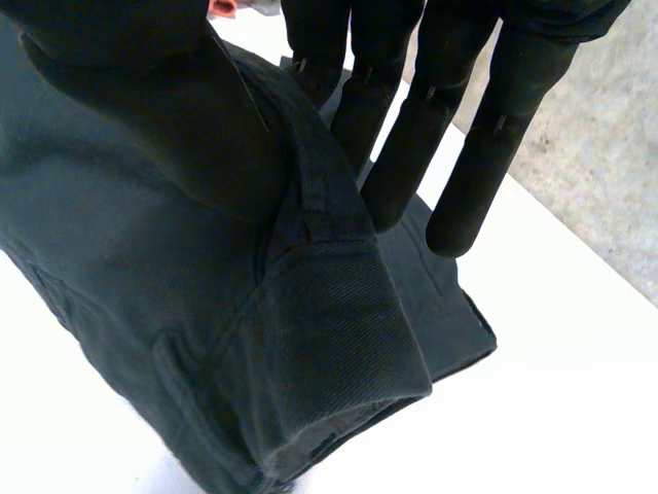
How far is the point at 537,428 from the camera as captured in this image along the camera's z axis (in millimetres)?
324

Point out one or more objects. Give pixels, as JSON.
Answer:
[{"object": "waistband", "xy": [329, 341]}]

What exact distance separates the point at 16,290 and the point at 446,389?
28.2 centimetres

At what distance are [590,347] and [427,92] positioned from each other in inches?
17.45

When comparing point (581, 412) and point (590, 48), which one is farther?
point (590, 48)

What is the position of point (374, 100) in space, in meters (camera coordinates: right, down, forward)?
(0.016, -0.045, 0.128)

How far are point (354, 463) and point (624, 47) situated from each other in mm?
638

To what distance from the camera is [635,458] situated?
1.173 feet

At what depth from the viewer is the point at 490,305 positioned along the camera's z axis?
1.326ft

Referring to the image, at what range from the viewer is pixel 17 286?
20.7 cm

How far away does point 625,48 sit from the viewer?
1.796 feet

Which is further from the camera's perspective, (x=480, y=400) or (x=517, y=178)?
(x=517, y=178)

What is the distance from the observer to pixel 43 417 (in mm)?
181

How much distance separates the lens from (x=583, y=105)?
59.5 centimetres

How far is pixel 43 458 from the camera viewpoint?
6.77 inches

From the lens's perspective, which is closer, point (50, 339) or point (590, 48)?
point (50, 339)

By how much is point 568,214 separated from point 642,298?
161 millimetres

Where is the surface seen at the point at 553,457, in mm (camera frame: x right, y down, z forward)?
(177, 166, 311)
